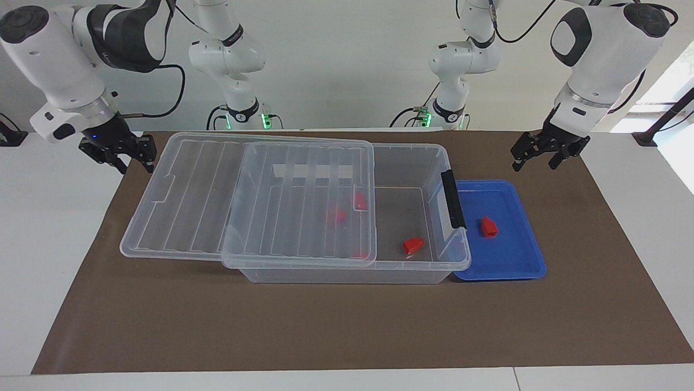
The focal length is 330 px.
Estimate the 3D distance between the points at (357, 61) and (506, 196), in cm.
104.2
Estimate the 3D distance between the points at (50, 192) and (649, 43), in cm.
151.4
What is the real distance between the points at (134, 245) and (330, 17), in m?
1.269
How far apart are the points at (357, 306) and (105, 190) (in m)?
0.879
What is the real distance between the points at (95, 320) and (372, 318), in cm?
69.9
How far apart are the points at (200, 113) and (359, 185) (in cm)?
143.3
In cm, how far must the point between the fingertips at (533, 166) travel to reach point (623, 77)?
27.1
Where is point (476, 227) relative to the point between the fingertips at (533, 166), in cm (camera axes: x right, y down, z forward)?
-3.8, 16.2, 23.8
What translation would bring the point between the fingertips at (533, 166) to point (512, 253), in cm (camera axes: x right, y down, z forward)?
4.7, 23.5, 19.3
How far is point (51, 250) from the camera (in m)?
0.944
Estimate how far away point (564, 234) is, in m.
1.011
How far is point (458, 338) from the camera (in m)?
0.830
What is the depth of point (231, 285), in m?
0.898
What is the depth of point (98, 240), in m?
0.969
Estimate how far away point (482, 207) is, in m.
1.055
